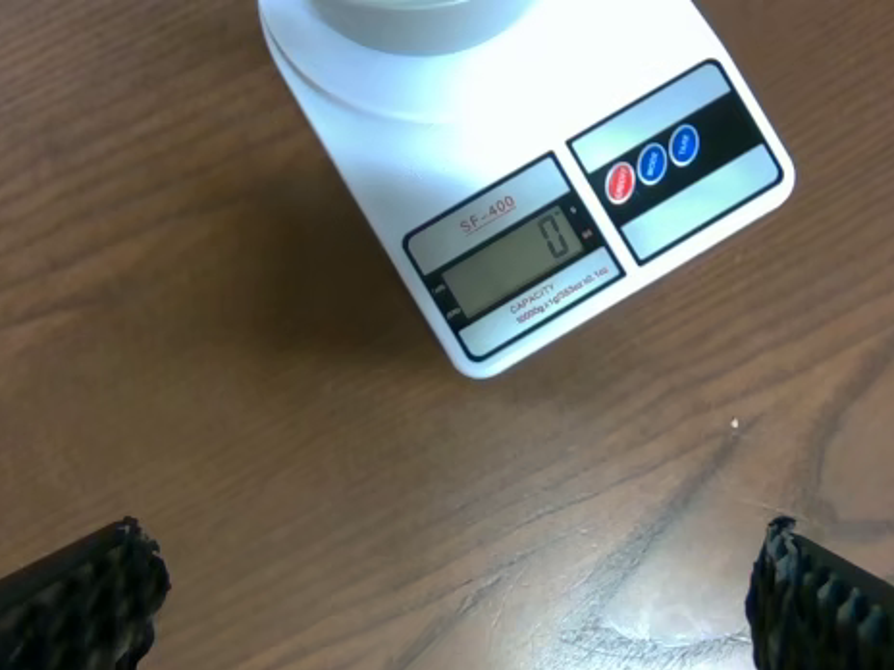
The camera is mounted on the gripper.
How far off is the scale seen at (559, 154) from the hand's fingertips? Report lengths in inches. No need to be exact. 7 inches.
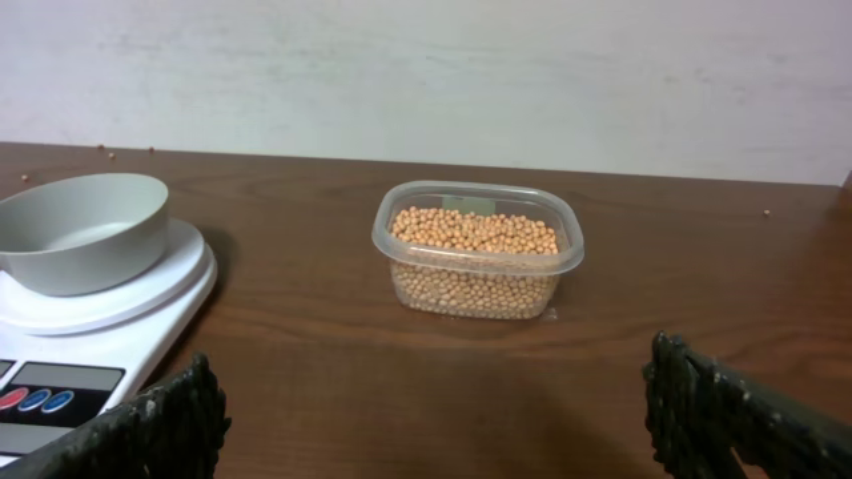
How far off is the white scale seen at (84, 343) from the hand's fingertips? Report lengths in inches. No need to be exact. 12 inches.
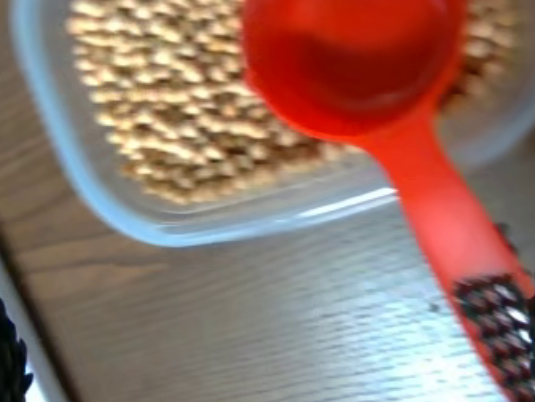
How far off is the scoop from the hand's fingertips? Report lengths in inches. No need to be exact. 4 inches.
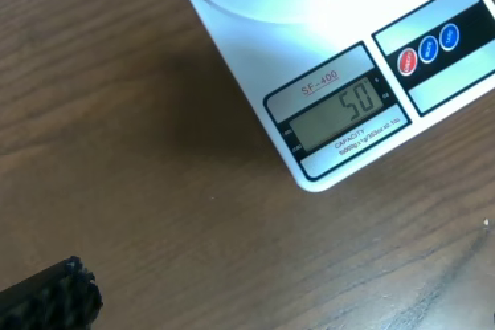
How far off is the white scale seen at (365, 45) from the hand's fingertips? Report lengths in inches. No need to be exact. 7 inches.
